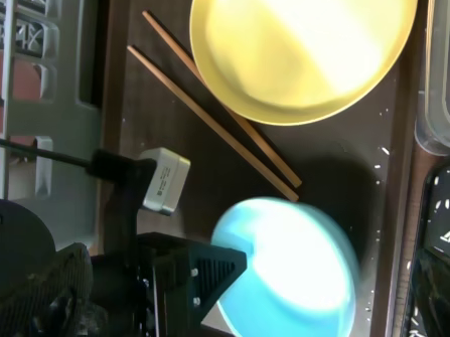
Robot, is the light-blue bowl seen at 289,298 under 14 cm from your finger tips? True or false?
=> False
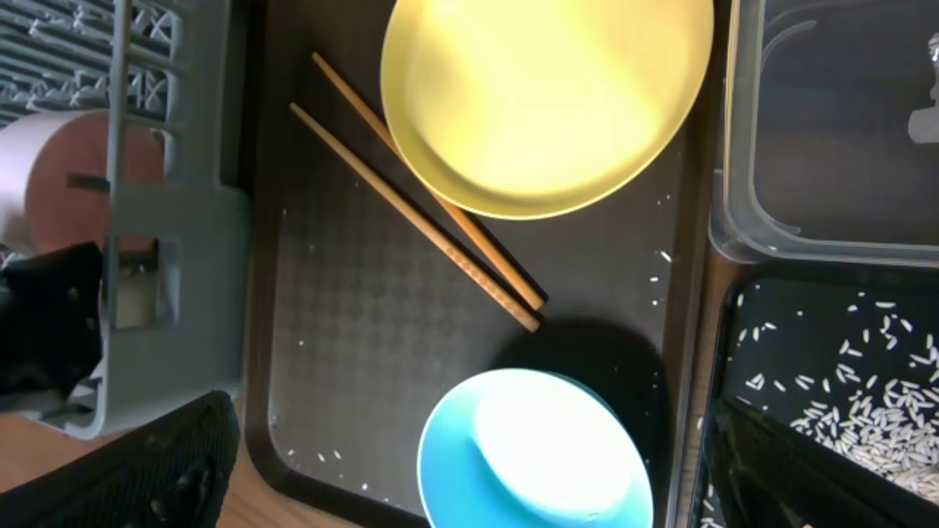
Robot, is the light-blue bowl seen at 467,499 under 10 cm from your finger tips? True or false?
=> False
